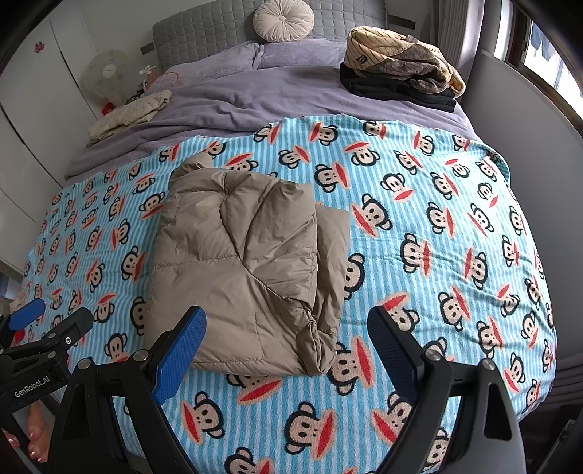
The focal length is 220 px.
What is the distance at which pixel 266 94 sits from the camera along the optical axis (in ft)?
2.108

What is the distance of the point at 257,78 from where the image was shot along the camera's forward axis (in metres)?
0.719

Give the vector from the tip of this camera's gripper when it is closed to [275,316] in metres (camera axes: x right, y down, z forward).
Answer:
(-0.013, 0.043, 0.128)

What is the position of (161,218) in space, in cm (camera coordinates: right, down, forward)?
(-20.0, -4.9, 31.9)

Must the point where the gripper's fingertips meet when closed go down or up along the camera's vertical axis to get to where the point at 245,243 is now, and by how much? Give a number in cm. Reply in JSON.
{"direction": "up", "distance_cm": 4.3}

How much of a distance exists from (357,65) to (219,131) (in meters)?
0.537

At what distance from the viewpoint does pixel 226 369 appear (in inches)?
9.01

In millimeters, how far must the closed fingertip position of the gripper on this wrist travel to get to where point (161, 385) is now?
83

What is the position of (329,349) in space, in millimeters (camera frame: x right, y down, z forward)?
(52, 118, 242)

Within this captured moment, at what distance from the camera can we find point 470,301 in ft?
0.987

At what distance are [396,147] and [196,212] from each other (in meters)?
0.495

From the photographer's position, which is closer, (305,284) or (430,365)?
(430,365)

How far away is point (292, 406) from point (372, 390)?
0.116 metres

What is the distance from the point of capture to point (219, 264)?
0.863ft

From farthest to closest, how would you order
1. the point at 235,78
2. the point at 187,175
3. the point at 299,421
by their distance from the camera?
the point at 235,78, the point at 187,175, the point at 299,421

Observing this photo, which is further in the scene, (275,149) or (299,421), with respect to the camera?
(275,149)

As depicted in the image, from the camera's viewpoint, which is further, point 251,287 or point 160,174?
point 160,174

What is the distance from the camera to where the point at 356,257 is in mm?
361

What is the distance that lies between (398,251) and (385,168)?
20.6cm

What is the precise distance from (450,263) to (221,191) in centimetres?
43.0

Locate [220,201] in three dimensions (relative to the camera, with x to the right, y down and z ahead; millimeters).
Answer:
(-98, -72, 323)

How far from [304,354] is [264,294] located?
3.35 inches

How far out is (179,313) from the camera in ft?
0.785

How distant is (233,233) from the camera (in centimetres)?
27.6

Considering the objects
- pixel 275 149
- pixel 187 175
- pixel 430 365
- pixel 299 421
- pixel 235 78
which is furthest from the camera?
pixel 235 78

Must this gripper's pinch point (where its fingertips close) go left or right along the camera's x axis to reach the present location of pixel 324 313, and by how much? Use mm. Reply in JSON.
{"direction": "right", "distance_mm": 46}

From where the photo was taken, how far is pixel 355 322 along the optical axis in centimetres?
31.4
